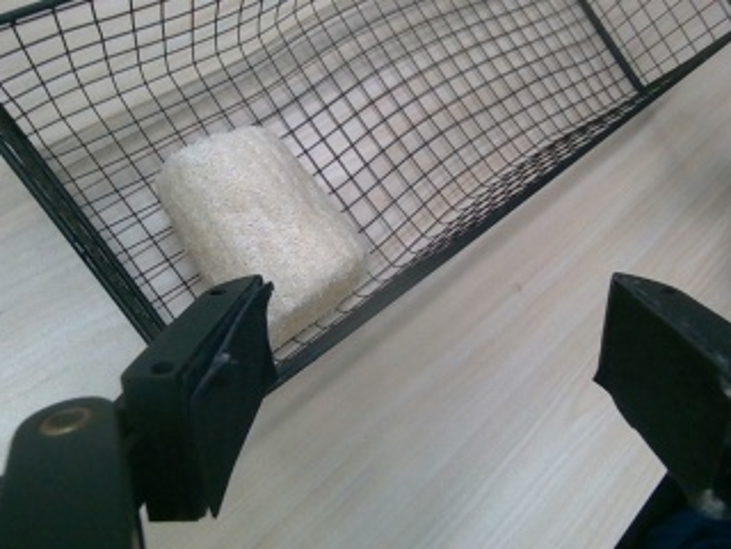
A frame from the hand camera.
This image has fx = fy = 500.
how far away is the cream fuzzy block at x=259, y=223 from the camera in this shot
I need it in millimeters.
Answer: around 187 millimeters
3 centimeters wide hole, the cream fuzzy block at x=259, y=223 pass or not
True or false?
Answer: false
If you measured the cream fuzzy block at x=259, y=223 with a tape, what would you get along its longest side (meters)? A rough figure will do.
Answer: around 0.08 meters
